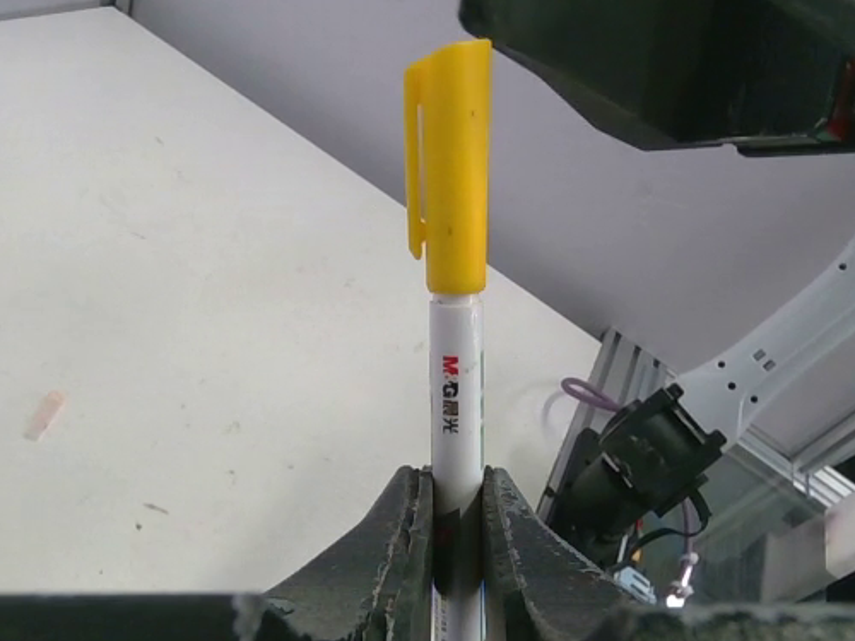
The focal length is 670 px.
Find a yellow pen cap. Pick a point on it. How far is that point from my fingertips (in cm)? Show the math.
Where the fingertips would meet: at (459, 484), depth ≈ 14.9 cm
Yellow pen cap: at (448, 84), depth ≈ 10.9 cm
Ahead = object depth − fingertip depth = 10.9 − 14.9 = -4.0 cm
Right of the fingertips ≈ -0.2 cm
Down from the fingertips ≈ -7.0 cm
Total distance = √(ahead² + right² + down²) = √((-4.0)² + (-0.2)² + (-7.0)²) = 8.1 cm
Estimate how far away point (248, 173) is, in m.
0.690
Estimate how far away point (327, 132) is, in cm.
80.6
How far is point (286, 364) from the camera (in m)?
0.550
